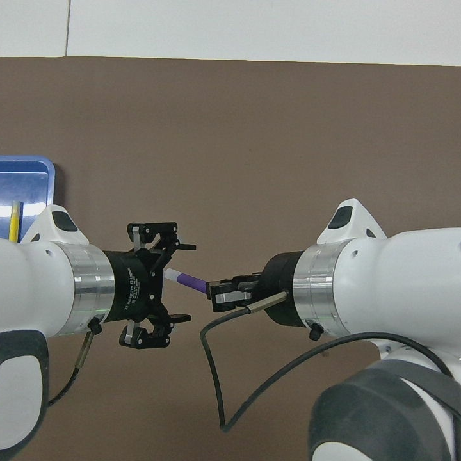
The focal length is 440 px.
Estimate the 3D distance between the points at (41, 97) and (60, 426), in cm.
65.8
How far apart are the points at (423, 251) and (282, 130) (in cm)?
65.7
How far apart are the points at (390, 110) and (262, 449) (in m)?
0.726
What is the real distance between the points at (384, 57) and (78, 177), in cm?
69.0
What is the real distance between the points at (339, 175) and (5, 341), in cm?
70.6
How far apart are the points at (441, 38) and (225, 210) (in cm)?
59.8
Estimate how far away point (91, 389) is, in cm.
82.8
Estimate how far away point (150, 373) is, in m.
0.845
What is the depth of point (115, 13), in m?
0.945
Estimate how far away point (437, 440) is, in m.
0.256
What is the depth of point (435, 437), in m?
0.256
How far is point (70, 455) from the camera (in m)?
0.814
